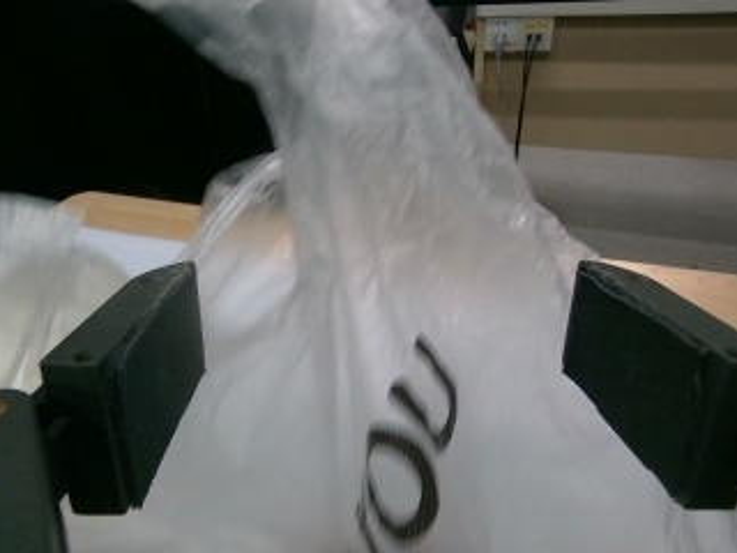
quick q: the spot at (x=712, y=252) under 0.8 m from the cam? nope
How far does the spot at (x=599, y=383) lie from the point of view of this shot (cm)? The spot at (x=599, y=383) sits about 9.5 cm away.
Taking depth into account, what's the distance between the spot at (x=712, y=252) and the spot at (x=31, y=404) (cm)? Roughly 183.7 cm in a straight line.
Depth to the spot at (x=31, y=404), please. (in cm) About 6.4 cm.
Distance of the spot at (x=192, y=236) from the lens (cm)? Depth: 50.6 cm.
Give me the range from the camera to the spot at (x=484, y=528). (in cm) The camera is 25.3 cm from the spot at (x=484, y=528).
